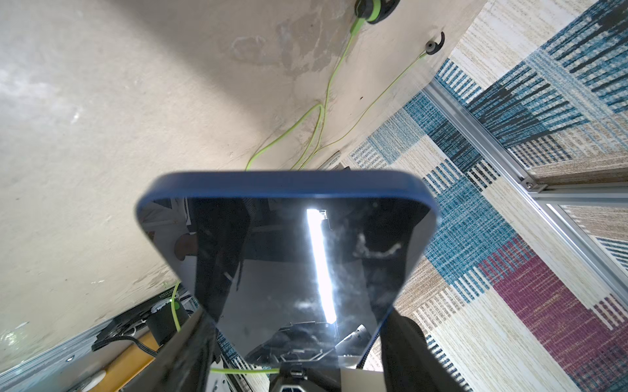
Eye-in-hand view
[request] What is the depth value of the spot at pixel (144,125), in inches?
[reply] about 4.2 in
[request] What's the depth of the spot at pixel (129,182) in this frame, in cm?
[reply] about 12.9 cm
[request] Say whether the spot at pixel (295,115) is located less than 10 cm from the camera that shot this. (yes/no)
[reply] no
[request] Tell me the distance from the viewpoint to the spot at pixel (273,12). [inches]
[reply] about 4.2 in
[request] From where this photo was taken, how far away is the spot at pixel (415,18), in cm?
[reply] about 21.7 cm
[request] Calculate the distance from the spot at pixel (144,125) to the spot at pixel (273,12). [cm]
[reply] about 8.1 cm
